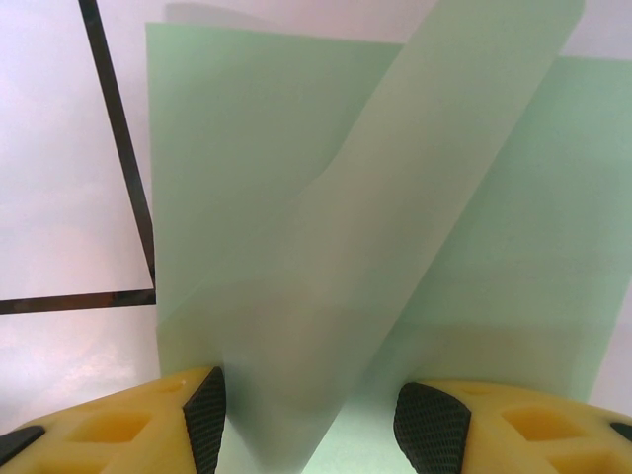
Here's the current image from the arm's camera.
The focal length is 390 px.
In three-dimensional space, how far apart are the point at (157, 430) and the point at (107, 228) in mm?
40

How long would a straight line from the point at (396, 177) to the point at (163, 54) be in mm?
46

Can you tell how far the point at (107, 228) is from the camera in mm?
79

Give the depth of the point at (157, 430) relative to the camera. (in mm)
63

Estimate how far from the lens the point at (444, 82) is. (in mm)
62

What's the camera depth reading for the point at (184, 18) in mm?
65

